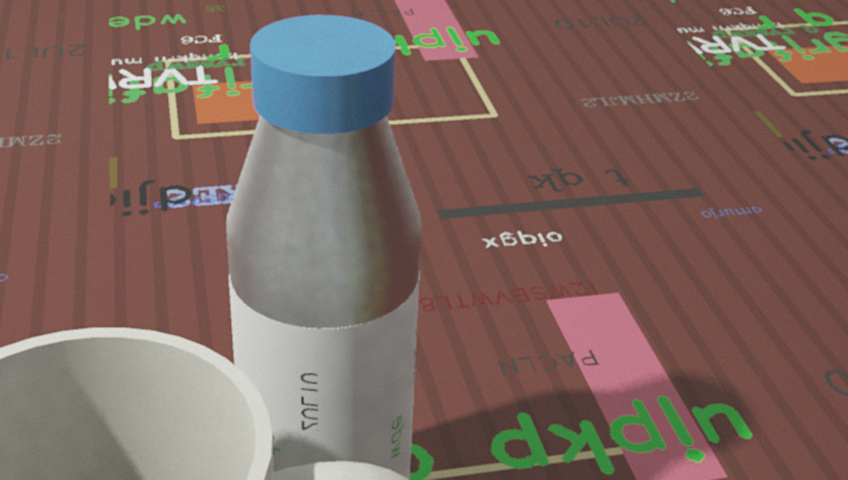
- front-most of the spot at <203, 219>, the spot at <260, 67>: The spot at <260, 67>
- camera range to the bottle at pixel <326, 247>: 25 cm
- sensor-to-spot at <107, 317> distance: 39 cm
